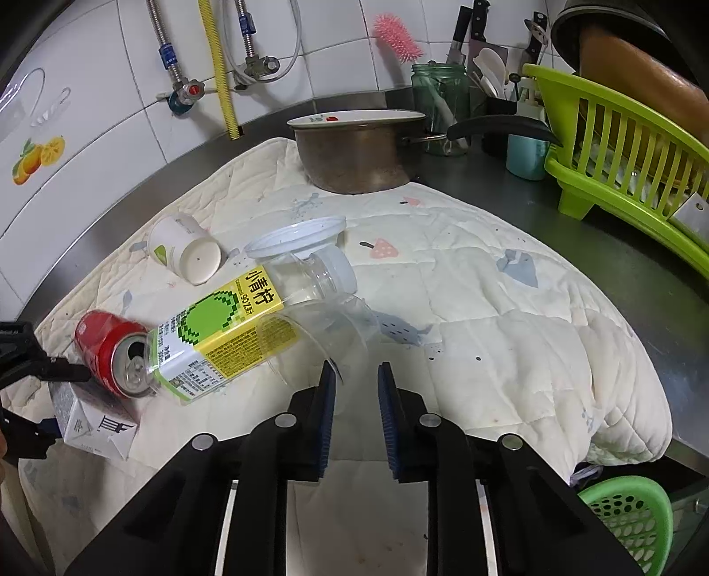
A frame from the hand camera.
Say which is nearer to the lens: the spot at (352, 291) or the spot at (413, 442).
spot at (413, 442)
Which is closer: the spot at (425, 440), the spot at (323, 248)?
spot at (425, 440)
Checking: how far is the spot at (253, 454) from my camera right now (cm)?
6.2
